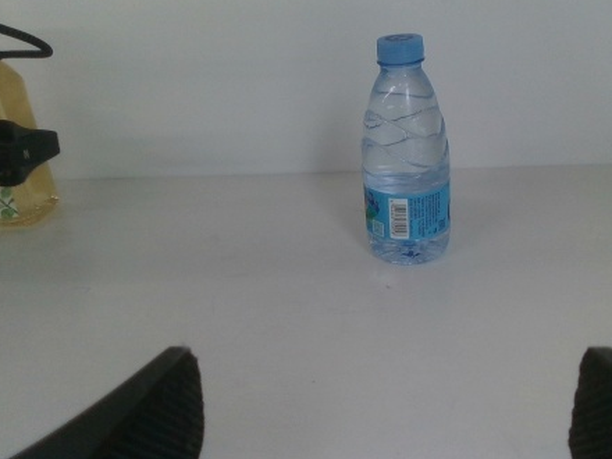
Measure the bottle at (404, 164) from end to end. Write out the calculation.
Real size ≈ 17.0 cm
Edges: (402, 35), (407, 263)
Size in the image = sqrt((407 - 402)^2 + (263 - 35)^2) = 228 px
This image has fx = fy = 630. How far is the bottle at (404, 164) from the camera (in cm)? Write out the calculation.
Distance = focal length * real size / size in the image = 630 * 17.0 / 228 = 47.0 cm
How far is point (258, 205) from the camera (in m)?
0.60
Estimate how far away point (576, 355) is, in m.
0.39
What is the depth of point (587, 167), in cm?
63.9
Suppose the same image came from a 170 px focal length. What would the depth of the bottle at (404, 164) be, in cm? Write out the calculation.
Distance = focal length * real size / size in the image = 170 * 17.0 / 228 = 12.7 cm
